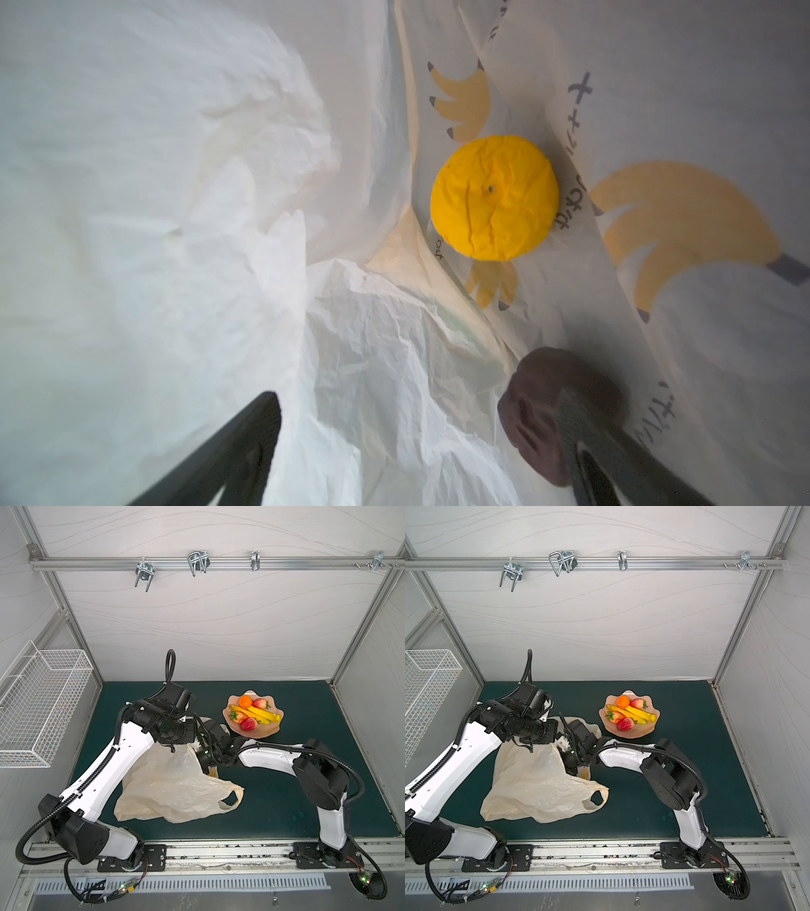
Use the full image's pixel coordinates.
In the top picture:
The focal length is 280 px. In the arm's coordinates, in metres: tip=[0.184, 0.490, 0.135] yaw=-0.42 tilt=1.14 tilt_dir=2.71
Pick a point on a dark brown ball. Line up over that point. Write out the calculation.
Dark brown ball: at (535, 421)
Going straight down, the gripper lands at: (628, 307)
Offset right in the picture ≈ -0.001 m
Offset up in the picture ≈ -0.053 m
Picture right, in the arm's axes = (cos(yaw), sin(yaw)) = (cos(-0.42), sin(-0.42)) = (0.913, -0.408)
Picture up, in the arm's axes = (-sin(yaw), cos(yaw)) = (0.408, 0.913)
Move = offset right * picture right + offset up * picture up = -0.001 * (0.913, -0.408) + (-0.053) * (0.408, 0.913) = (-0.023, -0.048) m
Target = tip + move = (0.184, 0.490) + (-0.023, -0.048) = (0.161, 0.442) m
Distance to move = sqrt((-0.023)^2 + (-0.048)^2) = 0.053 m
Lined up already (within 0.02 m)? 0.053 >= 0.02, so no
